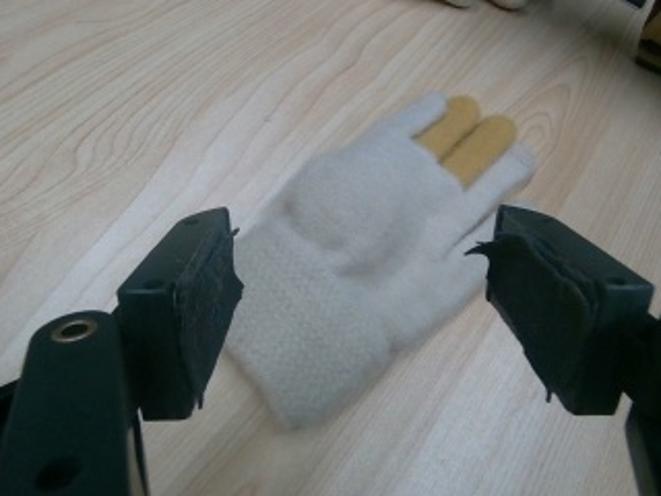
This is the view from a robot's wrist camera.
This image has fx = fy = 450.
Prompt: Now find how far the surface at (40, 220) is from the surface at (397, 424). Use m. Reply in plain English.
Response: The real-world distance between the surface at (397, 424) and the surface at (40, 220) is approximately 0.172 metres.

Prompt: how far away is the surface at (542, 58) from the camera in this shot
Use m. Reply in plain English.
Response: The surface at (542, 58) appears at a camera distance of 0.309 metres.

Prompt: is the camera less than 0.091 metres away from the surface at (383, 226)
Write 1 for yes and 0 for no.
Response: 0

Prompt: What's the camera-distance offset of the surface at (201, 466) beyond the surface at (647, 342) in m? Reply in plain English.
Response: The depth gap between the surface at (647, 342) and the farther surface at (201, 466) is 0.086 metres.

